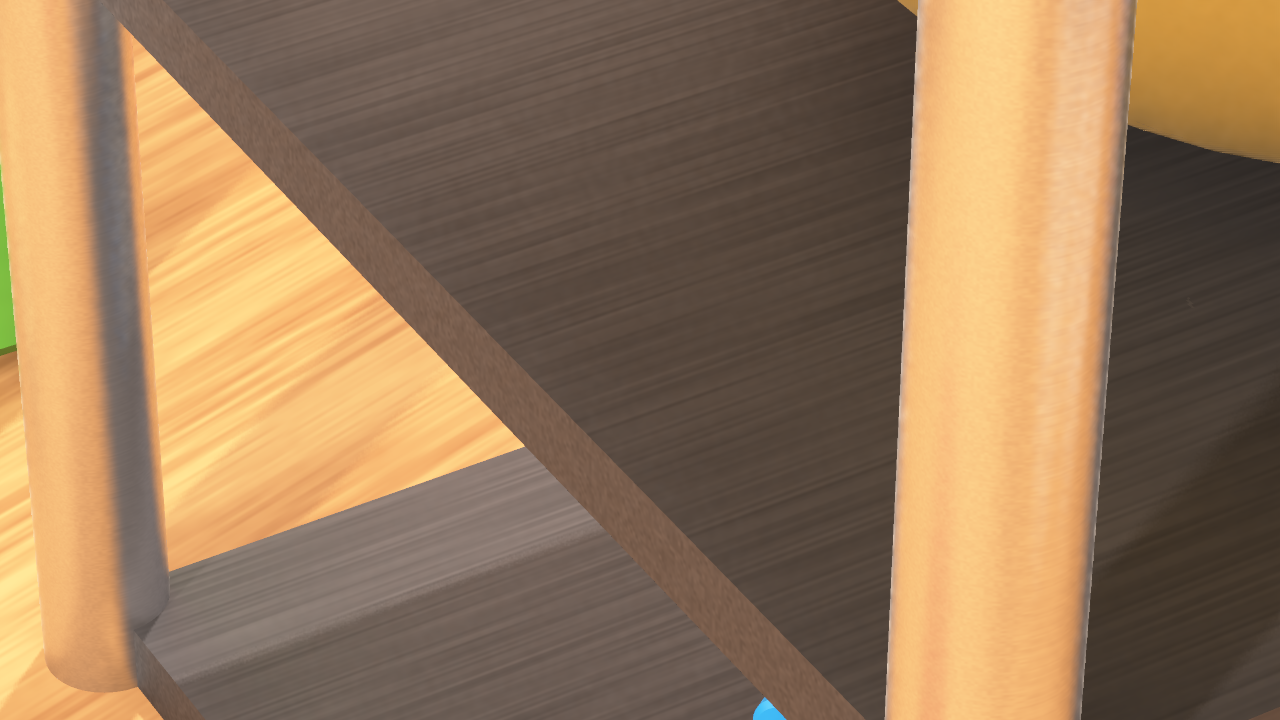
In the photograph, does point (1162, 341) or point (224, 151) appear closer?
point (1162, 341)

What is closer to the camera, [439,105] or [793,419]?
[793,419]

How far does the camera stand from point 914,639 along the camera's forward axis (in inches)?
19.22

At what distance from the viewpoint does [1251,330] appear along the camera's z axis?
58.9cm

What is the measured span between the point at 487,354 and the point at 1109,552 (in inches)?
3.40

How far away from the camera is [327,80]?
0.64 meters

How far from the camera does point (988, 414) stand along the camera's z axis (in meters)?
0.47

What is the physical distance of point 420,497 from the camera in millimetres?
775

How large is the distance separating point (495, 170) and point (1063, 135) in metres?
0.18

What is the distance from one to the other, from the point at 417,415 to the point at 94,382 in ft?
0.35

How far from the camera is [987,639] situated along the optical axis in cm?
48.3

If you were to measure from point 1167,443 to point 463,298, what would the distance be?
9.1cm

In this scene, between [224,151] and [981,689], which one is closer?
[981,689]

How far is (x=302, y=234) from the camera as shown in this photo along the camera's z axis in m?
0.86

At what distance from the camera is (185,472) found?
80.0 centimetres

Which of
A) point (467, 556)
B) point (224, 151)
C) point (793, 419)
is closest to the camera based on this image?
point (793, 419)

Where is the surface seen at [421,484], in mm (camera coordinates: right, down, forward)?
(-36, 21, 778)

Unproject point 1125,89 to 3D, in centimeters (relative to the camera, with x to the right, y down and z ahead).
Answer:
(4.7, -2.6, 45.1)

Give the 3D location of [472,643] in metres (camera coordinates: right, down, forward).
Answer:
(-0.027, 0.045, 0.744)

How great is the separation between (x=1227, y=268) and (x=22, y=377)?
211 millimetres

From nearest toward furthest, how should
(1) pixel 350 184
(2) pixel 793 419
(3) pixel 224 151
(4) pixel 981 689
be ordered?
1. (4) pixel 981 689
2. (2) pixel 793 419
3. (1) pixel 350 184
4. (3) pixel 224 151

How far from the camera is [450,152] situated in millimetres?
620

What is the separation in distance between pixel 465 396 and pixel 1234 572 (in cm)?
28.7
